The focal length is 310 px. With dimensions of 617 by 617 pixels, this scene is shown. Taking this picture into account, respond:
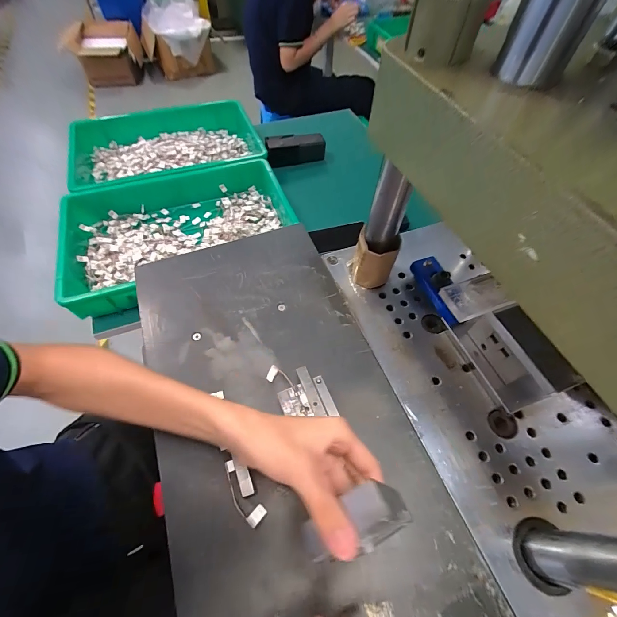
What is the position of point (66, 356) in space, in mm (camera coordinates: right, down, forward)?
(-266, 52, 342)

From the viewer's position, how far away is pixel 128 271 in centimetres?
59.2

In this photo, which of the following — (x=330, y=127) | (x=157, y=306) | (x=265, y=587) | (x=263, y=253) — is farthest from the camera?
(x=330, y=127)

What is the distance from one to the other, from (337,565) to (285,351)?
24.4 centimetres

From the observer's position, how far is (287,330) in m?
0.461

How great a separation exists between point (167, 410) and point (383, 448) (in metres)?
0.249

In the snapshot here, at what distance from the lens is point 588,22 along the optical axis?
205 mm

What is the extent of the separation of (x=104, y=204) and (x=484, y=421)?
2.659ft

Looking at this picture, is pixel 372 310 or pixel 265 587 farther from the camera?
pixel 372 310

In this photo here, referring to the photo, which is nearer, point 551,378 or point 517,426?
point 551,378

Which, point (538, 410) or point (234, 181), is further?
point (234, 181)

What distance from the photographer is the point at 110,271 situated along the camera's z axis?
59.5cm

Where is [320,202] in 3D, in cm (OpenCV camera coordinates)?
(3.6, -31.4, 92.8)

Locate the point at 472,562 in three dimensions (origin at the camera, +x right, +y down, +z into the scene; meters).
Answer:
(0.168, 0.260, 0.319)

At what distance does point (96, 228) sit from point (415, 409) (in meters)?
0.722

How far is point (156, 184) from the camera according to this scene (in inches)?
27.37

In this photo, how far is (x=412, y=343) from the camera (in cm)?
45.5

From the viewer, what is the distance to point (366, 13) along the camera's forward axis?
1412 millimetres

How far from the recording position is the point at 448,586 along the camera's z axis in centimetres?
31.0

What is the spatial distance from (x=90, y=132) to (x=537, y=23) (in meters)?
0.962

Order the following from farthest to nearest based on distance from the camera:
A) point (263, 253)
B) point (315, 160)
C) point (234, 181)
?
point (315, 160) > point (234, 181) > point (263, 253)

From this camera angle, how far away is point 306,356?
0.439 metres

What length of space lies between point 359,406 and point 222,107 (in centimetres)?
81.5
